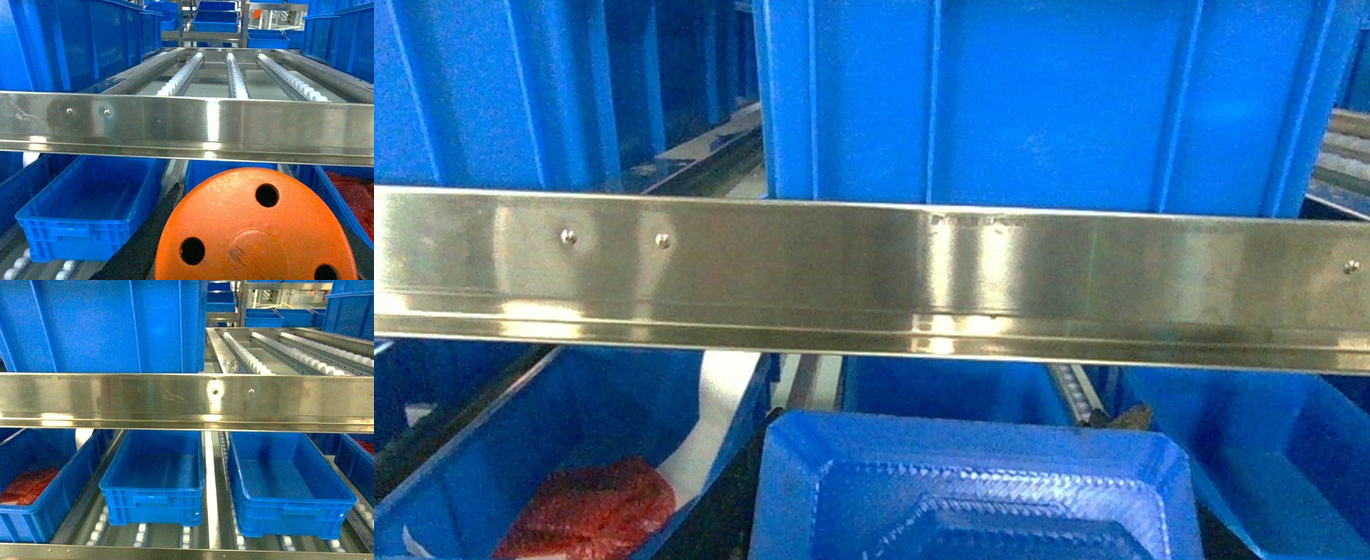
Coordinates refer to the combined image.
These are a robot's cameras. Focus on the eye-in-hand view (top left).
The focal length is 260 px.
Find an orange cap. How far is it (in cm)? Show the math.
Position in the image: (256, 225)
Opposite edges: (166, 223), (339, 223)
Span in pixels = 339 - 166 = 173 px
Real span ≈ 4.3 cm
Depth = focal length × real span / span in pixels = 260 × 4.3 / 173 = 6.5 cm
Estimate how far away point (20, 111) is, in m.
0.361
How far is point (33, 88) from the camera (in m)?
0.375
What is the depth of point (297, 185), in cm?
6.6
